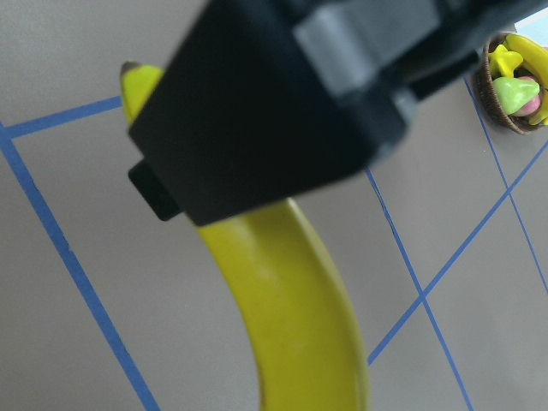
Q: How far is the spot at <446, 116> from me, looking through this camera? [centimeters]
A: 73.8 cm
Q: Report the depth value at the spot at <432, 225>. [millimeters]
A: 650 mm
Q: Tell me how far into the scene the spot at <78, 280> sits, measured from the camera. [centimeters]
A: 32.6 cm
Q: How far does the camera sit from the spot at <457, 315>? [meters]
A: 0.650 m
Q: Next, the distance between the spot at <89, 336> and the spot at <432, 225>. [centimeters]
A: 52.9 cm
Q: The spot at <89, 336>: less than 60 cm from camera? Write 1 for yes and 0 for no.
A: 1
